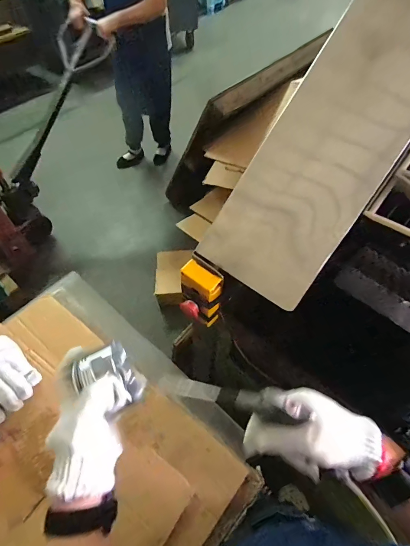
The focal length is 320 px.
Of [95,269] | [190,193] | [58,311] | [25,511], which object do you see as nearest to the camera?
[25,511]

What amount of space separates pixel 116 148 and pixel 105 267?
1126 millimetres

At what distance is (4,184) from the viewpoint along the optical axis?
5.178ft

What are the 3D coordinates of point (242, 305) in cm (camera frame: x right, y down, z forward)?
(9.2, 8.0, 77.3)

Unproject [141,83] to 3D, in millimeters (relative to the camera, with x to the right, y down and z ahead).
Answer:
(-402, -1178, 1988)

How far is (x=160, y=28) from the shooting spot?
1789 mm

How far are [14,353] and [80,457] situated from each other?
32.8cm

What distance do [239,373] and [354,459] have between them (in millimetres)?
445

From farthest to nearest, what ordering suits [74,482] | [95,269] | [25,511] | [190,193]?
[190,193], [95,269], [25,511], [74,482]

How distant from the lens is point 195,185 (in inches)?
67.79

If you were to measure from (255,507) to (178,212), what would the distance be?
1.736m

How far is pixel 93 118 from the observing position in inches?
77.80

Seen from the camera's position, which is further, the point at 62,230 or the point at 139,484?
the point at 62,230

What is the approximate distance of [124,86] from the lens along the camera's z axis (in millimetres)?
1962

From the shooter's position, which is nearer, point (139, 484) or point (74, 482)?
point (74, 482)

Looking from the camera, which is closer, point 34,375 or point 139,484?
point 139,484

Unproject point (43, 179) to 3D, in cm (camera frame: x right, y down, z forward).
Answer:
(-89.2, -50.9, 173.4)

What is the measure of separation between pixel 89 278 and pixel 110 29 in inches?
46.48

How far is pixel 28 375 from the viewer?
541mm

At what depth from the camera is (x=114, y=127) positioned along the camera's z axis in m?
2.116

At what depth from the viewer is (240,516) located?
0.445 metres

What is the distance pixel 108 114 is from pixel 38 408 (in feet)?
6.471

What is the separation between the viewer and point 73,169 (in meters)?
1.793
